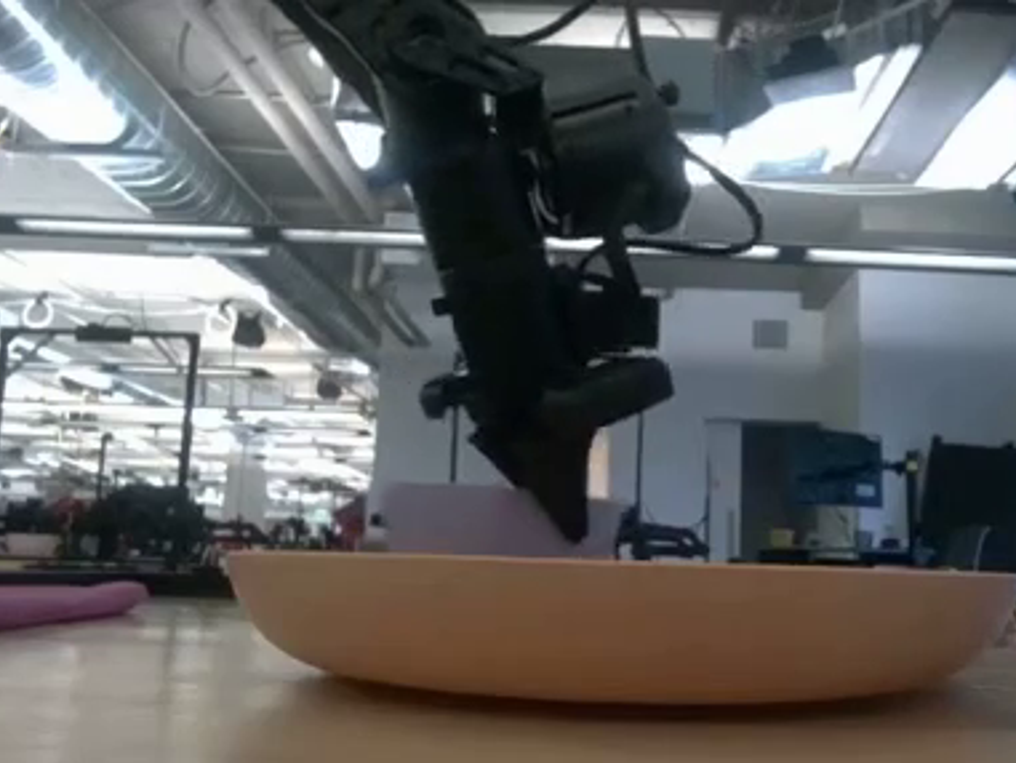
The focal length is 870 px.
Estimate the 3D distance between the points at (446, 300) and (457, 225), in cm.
4.0
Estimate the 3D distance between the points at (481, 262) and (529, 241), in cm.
2.7
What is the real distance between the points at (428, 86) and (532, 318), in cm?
11.7
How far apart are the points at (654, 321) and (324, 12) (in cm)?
21.7
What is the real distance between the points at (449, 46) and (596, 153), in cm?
8.2
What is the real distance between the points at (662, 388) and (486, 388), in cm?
9.7
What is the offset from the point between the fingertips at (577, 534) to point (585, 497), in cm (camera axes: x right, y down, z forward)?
0.5, -2.1, -1.2
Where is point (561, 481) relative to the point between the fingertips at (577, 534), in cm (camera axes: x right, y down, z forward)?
-0.7, -3.0, -2.6
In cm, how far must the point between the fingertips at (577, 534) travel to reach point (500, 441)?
6.9
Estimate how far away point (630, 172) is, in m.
0.422
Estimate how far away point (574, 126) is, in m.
0.419
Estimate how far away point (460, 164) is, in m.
0.403
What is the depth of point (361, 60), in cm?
40.5
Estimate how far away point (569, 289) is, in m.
0.443
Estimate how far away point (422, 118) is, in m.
0.423
